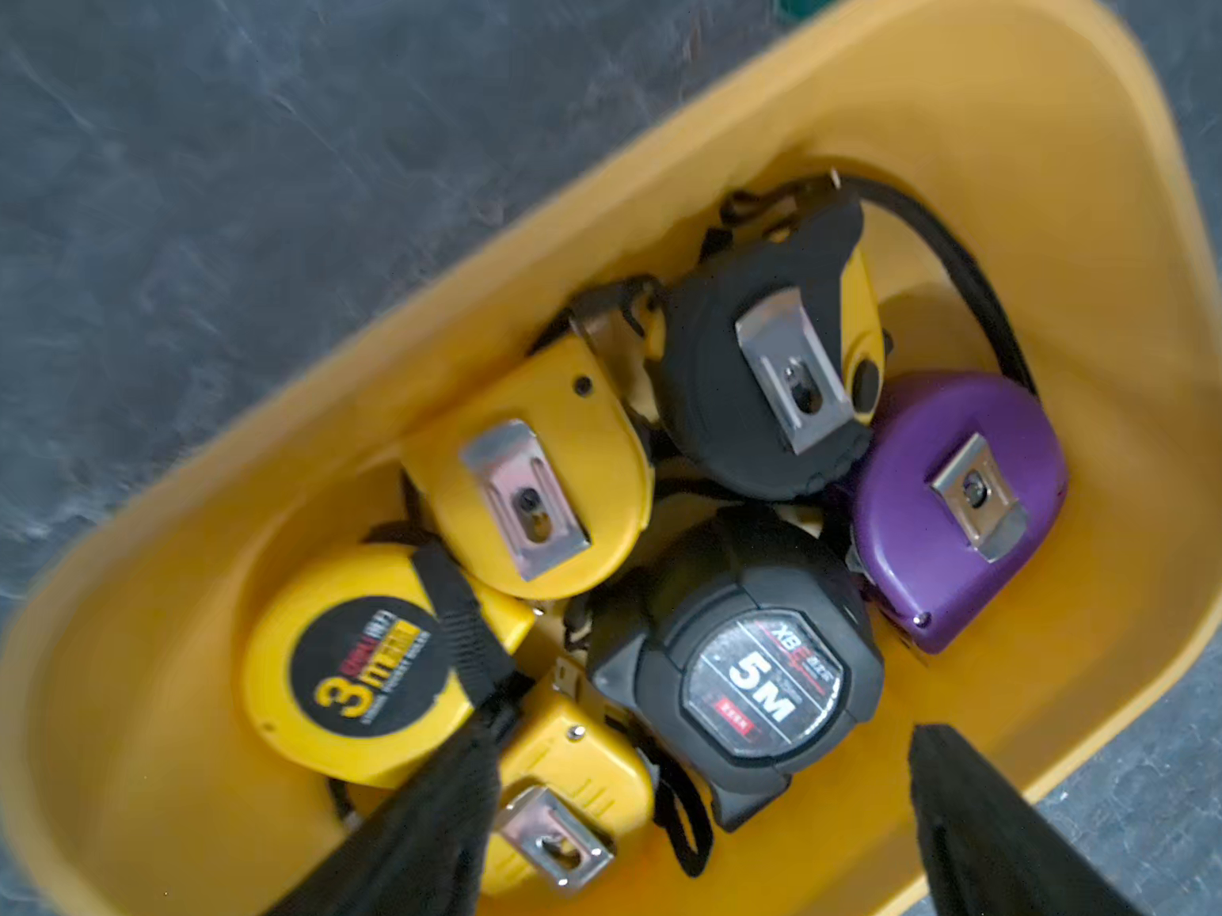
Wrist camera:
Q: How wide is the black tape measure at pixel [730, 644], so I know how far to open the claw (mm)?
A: 65 millimeters
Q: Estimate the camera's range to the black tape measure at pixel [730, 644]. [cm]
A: 13.3 centimeters
